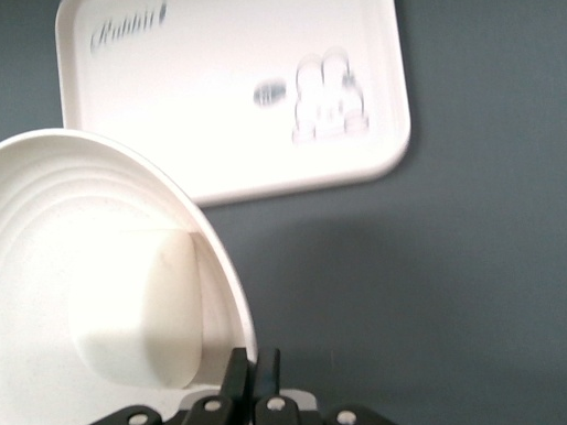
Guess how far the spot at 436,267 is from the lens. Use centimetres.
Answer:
29.6 cm
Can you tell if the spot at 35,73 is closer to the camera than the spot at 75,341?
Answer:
No
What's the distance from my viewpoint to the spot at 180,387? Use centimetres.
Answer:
16.8 cm
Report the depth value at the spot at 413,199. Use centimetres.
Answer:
30.3 cm
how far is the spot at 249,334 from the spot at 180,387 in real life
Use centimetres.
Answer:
4.2 cm
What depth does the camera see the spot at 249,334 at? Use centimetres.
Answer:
15.2 cm
